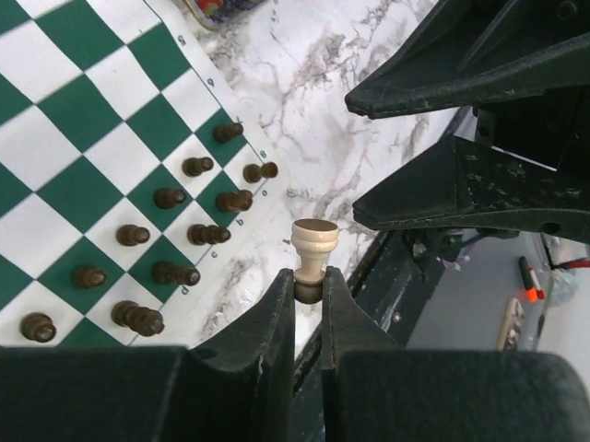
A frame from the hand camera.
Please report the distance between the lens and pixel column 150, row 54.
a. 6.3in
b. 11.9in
b

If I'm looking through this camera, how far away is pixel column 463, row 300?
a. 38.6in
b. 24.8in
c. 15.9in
b

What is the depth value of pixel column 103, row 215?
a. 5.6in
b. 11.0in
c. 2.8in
b

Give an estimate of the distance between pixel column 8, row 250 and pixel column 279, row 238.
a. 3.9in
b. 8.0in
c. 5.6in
b

